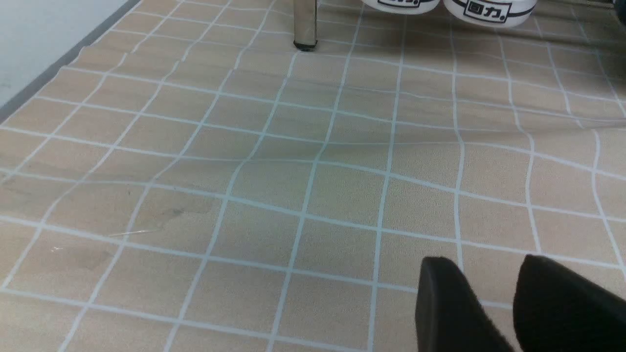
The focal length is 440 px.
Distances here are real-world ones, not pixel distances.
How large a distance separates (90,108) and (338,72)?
204mm

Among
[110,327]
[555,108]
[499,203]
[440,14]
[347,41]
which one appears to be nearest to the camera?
[110,327]

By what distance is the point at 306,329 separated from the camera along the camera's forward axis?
0.731 ft

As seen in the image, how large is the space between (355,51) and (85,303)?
30.8 cm

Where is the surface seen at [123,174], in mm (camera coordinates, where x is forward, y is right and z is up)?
(293, -126, 4)

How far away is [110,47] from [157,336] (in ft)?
0.97

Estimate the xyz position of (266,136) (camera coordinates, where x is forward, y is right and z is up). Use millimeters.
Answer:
(329, -36, 34)

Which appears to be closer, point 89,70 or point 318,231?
point 318,231

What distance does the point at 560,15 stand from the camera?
48.9 centimetres

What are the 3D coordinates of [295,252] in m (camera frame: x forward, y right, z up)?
(0.255, -0.012, -0.041)

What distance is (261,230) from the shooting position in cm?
26.5

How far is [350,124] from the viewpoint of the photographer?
343 millimetres

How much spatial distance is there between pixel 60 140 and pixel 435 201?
263 millimetres

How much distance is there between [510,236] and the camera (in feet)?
0.89

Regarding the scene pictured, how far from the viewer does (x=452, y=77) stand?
394mm

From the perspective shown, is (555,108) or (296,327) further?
(555,108)

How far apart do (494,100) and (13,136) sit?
1.219ft

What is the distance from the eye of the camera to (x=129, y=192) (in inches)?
11.11

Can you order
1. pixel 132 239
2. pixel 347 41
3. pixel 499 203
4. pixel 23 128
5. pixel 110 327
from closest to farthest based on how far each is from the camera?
pixel 110 327, pixel 132 239, pixel 499 203, pixel 23 128, pixel 347 41

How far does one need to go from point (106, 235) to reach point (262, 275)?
3.76 inches

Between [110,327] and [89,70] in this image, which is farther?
[89,70]

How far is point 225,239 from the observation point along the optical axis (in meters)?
0.26

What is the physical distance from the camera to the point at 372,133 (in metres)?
0.34
